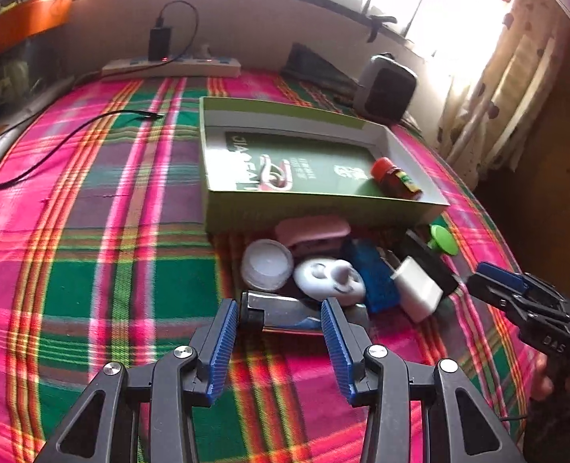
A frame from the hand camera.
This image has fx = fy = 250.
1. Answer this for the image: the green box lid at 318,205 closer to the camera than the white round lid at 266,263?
no
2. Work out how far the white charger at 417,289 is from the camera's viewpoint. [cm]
15.1 cm
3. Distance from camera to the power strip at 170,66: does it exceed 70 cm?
no
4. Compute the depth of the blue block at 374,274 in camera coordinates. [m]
0.157 m
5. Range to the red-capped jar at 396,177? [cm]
22.5 cm
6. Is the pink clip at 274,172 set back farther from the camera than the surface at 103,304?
yes
